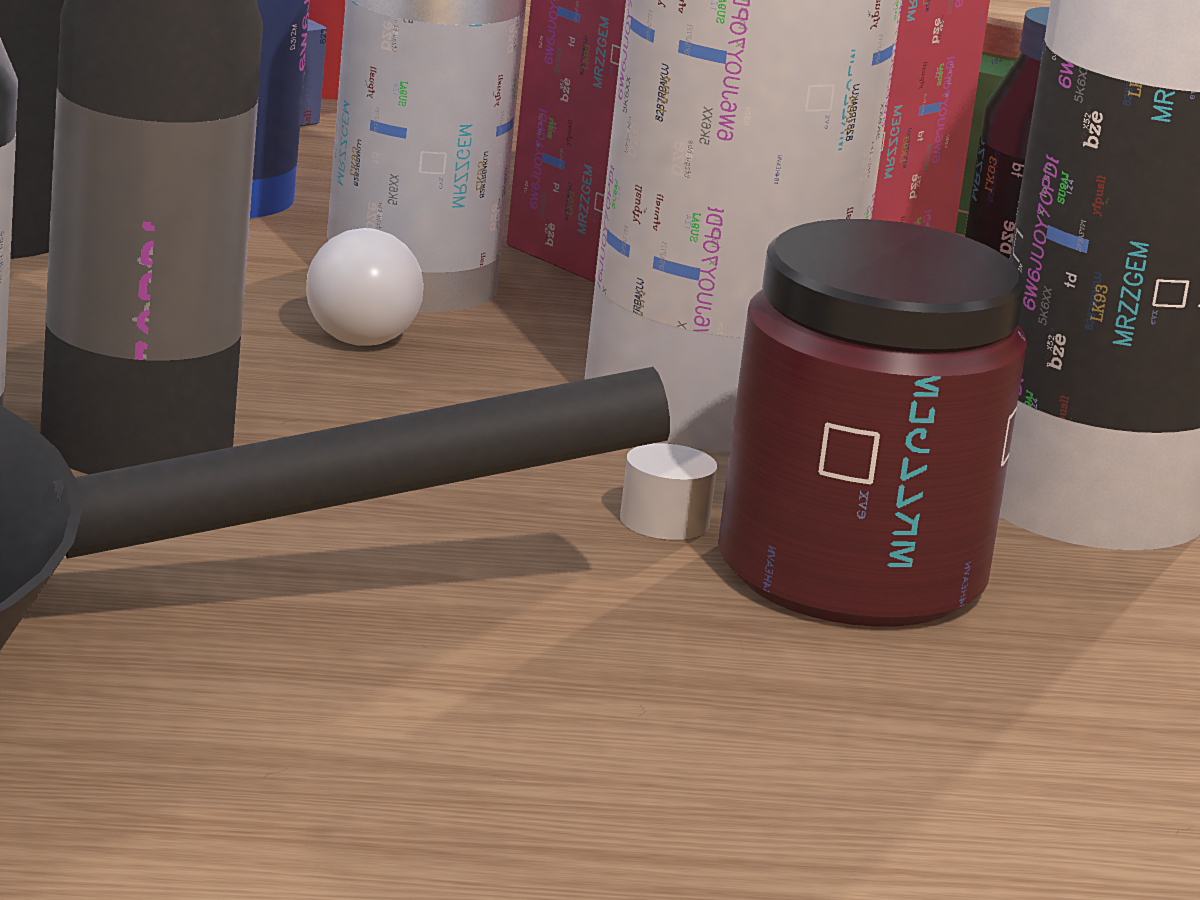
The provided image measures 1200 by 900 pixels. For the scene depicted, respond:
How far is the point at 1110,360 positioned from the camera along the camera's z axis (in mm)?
1092

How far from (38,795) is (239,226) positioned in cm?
23.7

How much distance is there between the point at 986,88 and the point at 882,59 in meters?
0.211

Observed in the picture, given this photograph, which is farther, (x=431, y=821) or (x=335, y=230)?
(x=335, y=230)

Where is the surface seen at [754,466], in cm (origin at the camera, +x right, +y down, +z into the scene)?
(4.5, 0.5, 103.9)

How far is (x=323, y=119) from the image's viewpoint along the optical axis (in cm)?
144.3

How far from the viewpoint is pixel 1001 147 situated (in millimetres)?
1262

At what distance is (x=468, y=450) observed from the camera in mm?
988

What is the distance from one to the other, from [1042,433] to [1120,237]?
7.0 centimetres

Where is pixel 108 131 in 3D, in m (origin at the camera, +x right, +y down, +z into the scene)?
(-0.144, -0.094, 1.044)

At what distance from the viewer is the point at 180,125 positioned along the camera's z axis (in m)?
1.042

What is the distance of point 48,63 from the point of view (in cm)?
123.4

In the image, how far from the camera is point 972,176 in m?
1.346

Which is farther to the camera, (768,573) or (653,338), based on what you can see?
(653,338)

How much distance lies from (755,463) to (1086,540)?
0.134m

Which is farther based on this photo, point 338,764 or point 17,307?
point 17,307

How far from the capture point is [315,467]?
38.48 inches
